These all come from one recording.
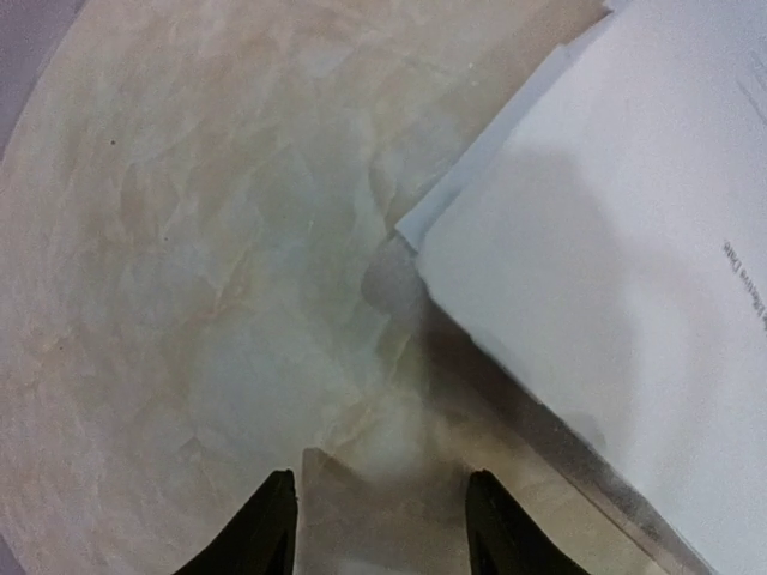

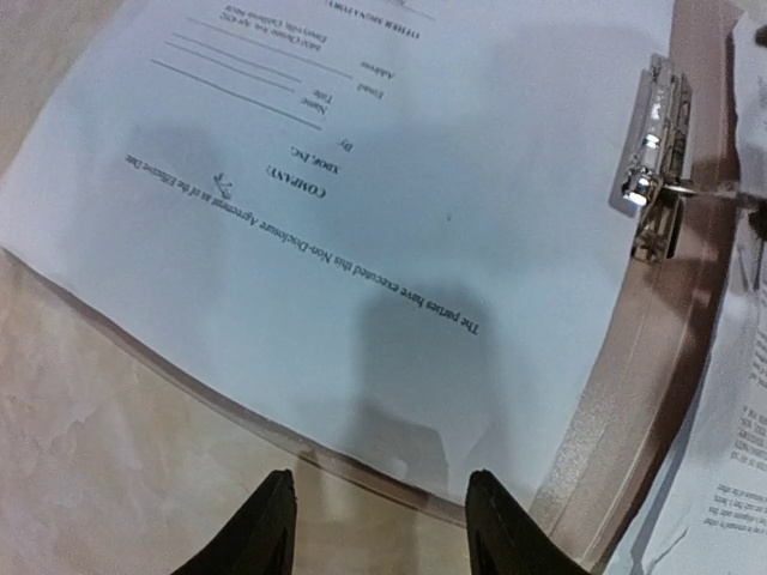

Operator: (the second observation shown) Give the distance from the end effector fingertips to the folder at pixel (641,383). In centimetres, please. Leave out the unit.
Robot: 9.1
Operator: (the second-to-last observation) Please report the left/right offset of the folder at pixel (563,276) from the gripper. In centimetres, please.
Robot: right 4.0
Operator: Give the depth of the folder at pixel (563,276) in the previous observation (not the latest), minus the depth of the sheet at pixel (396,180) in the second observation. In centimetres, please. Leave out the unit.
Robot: -3.6
